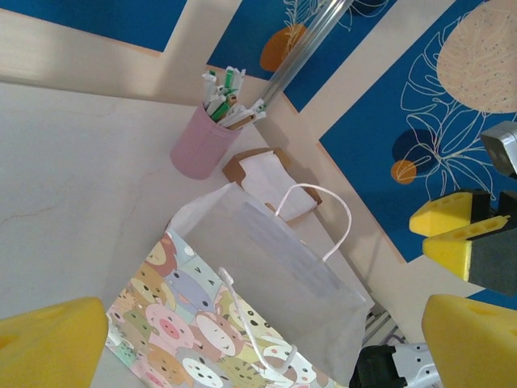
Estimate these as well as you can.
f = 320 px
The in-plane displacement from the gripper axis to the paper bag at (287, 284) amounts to 3 cm right and 20 cm down.
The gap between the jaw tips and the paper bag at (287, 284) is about 31 cm.
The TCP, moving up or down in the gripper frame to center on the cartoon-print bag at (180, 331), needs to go 19 cm down.
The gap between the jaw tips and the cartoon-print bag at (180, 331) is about 26 cm.
